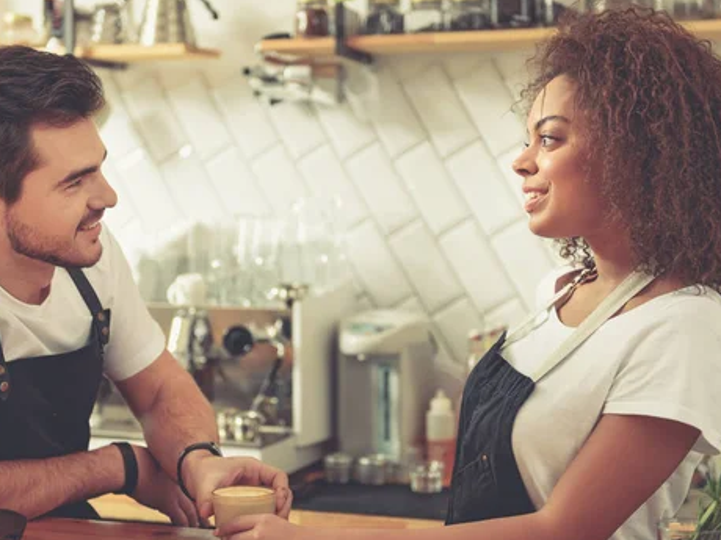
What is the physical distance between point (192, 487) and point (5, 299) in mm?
446

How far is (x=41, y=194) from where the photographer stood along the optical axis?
2060mm

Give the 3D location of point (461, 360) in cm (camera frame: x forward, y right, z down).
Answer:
(370, 30, 27)

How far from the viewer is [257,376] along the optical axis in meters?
3.62

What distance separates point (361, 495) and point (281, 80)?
4.07 feet

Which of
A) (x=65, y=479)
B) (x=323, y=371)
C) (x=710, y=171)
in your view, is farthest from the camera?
(x=323, y=371)

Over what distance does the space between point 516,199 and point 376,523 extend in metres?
1.11

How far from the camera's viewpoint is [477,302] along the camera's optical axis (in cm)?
369

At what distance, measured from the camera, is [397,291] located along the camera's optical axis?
375cm

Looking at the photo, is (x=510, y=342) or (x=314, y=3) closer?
(x=510, y=342)

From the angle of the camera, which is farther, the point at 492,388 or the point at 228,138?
the point at 228,138

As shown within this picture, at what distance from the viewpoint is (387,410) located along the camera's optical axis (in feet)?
11.6

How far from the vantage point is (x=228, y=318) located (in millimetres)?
3510

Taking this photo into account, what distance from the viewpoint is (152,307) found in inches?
141

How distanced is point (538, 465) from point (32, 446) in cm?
89

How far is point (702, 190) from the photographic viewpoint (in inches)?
68.3

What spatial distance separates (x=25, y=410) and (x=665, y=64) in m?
1.17

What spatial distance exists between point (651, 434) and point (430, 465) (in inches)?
68.7

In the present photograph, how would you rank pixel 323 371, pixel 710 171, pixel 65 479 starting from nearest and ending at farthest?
pixel 710 171, pixel 65 479, pixel 323 371

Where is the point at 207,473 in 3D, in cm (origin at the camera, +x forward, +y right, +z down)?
(207, -25, 34)

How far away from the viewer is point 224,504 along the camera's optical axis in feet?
5.73

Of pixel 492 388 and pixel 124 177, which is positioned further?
pixel 124 177

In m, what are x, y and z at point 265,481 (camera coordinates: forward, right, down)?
(1.98, -0.15, 0.33)
